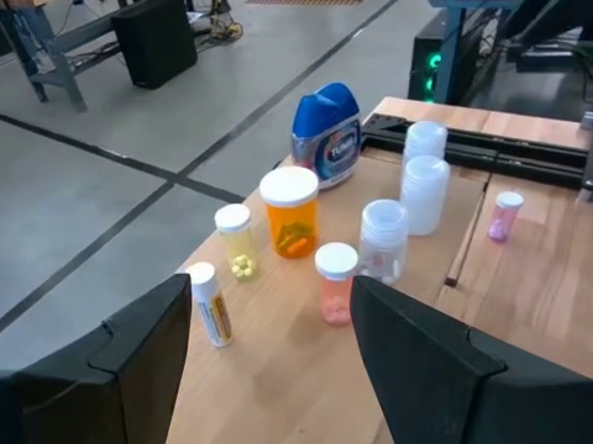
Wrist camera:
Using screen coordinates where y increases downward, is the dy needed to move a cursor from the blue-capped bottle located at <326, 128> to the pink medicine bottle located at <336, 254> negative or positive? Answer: Positive
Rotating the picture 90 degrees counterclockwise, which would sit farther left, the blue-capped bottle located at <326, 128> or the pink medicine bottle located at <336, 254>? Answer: The blue-capped bottle
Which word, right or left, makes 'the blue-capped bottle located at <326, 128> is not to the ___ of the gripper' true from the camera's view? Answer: Left
